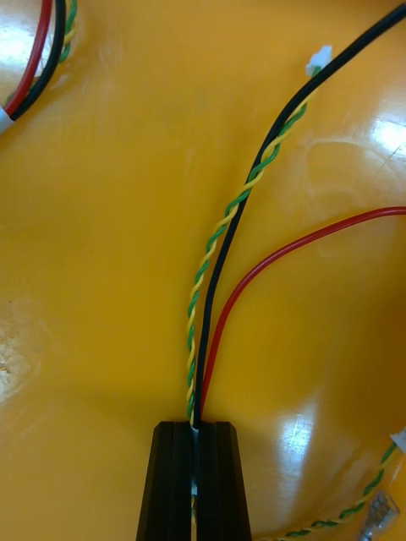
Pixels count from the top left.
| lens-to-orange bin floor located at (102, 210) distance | 84 mm. |
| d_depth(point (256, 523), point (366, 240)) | 24 mm. |
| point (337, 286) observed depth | 89 mm. |
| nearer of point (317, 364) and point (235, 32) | Point (235, 32). |
